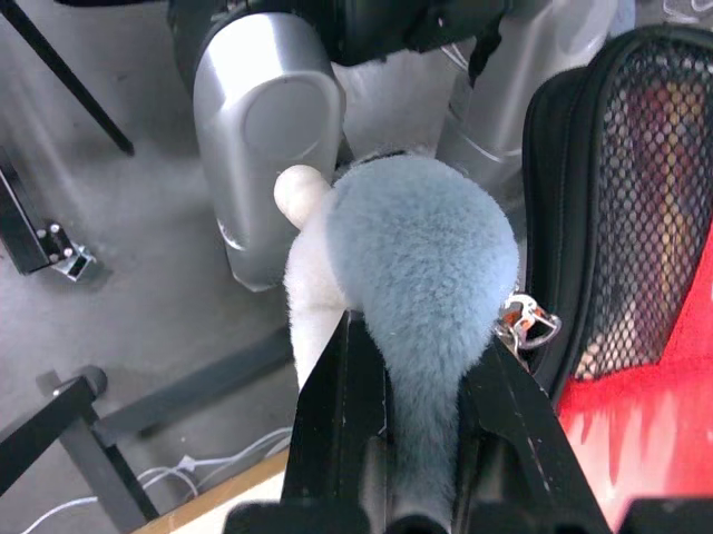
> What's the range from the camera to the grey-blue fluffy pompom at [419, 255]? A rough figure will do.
around 7 centimeters
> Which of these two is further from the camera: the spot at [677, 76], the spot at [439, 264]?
the spot at [677, 76]
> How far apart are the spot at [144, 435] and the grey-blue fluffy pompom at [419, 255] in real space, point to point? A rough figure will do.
around 94 centimeters
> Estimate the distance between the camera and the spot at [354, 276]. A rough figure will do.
around 8 centimeters
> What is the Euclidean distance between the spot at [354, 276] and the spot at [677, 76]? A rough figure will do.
around 18 centimeters
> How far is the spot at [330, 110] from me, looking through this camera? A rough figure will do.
around 26 centimeters
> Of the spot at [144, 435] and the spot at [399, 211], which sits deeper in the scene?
the spot at [144, 435]
